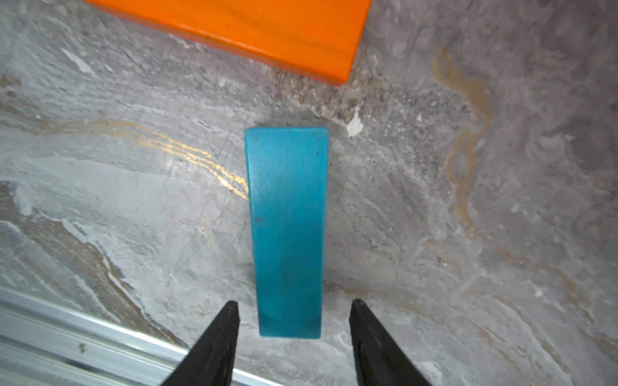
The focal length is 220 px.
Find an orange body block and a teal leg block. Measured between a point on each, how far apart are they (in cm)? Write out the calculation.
Orange body block: pixel (303, 36), depth ≈ 6.7 cm
Teal leg block: pixel (286, 153), depth ≈ 7.6 cm
Gap in the image plane ≈ 3.3 cm
Depth gap = 7.6 − 6.7 = 0.9 cm
Distance = √(gap in the image plane² + depth gap²) = √(3.3² + 0.9²) = 3.4 cm
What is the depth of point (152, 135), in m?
0.092
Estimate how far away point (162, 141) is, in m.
0.092
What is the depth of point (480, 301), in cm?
10.7
